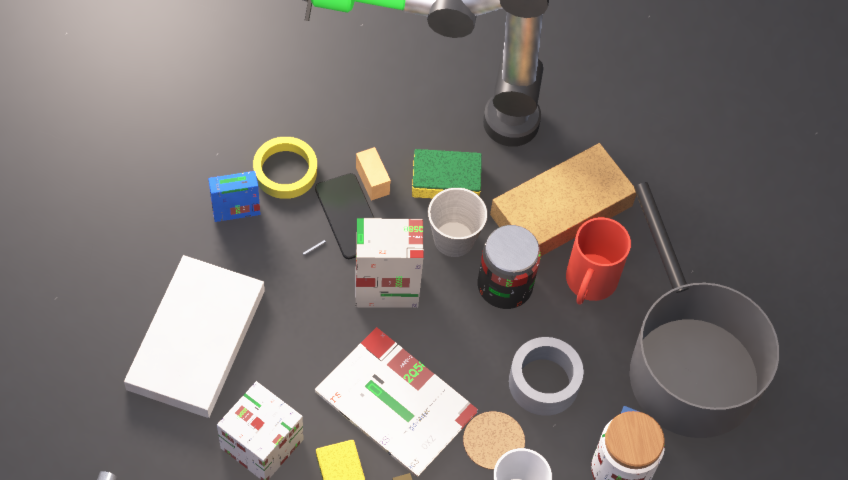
What is the true 3D distance from the coaster seen at (492, 438) to the cup seen at (456, 220), in cm? 36 centimeters
how far pixel (21, 361) from the block seen at (373, 173)
(Unit: cm) 60 centimeters
The coaster seen at (492, 438) is how far from the camera, in cm? 236 centimeters
Would you say pixel (92, 254) sits under 200 centimeters away from the camera? no
Camera distance of pixel (304, 410), in cm? 237 centimeters
Tell me if the block seen at (373, 173) is nearer to the camera than 200 centimeters. no
